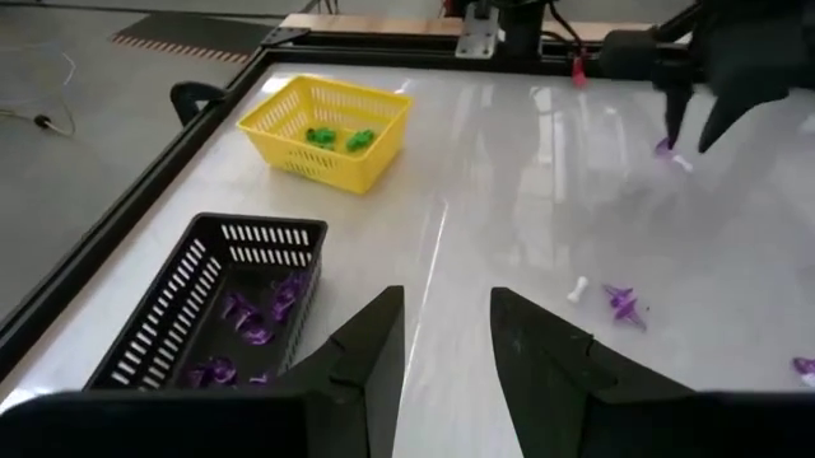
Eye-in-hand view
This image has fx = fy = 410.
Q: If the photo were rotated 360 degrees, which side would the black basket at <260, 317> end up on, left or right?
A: Left.
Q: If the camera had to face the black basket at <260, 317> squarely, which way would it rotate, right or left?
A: Left.
